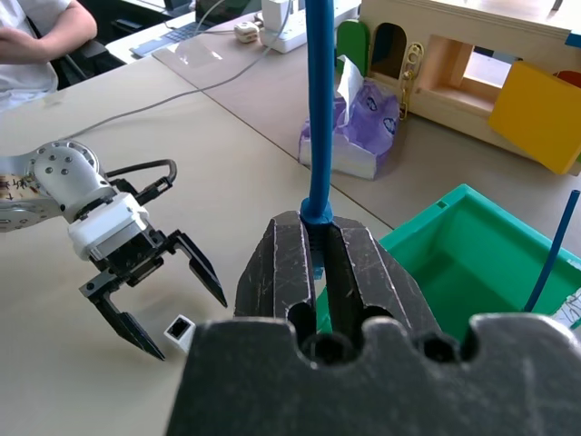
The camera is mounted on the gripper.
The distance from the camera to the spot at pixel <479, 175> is 0.416m.
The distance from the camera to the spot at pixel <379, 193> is 0.407m.
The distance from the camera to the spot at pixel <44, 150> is 0.305m.
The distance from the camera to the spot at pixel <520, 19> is 0.356m.
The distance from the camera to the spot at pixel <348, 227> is 0.091m.
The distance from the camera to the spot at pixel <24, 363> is 0.298m.
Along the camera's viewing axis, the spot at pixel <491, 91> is 0.464m out.
